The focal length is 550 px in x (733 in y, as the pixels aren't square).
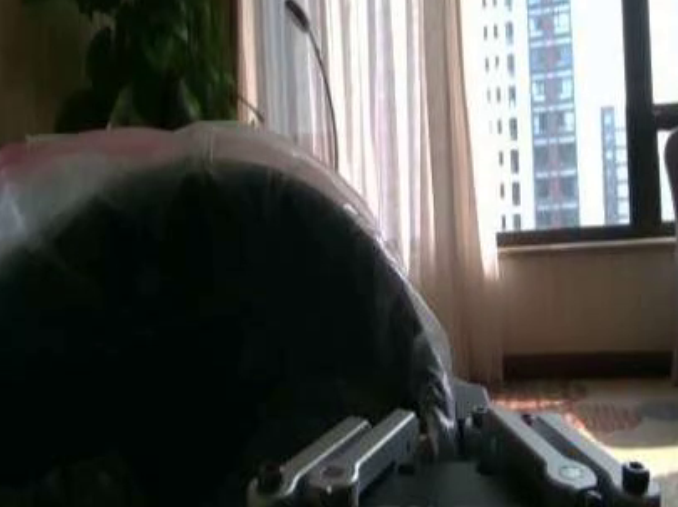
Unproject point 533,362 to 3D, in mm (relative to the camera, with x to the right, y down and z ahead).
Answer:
(927, 390, 2519)

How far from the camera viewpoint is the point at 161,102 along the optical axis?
7.072 ft

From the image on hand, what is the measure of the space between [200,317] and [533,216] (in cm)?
262.4

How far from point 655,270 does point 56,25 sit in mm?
2709

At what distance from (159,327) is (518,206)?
2624 millimetres

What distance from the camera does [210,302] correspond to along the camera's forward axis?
0.771 feet

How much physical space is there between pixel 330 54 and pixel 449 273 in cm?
102.8

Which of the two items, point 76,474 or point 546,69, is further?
point 546,69

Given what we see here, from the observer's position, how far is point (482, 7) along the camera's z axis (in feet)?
8.752

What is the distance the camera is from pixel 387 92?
8.735 ft

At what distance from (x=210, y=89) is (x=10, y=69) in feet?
2.322

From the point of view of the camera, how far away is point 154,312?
0.230m

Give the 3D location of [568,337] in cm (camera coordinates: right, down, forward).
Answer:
(108.1, 29.7, 246.5)

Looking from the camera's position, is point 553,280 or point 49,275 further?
point 553,280

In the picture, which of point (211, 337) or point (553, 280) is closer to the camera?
point (211, 337)

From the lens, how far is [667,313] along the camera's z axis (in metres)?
2.322

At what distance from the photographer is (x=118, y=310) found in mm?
227

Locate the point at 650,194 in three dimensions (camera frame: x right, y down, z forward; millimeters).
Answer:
(1510, -211, 2469)

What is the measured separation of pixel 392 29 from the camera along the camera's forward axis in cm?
264.4

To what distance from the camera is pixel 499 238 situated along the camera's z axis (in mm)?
2651

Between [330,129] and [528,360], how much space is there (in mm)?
1293
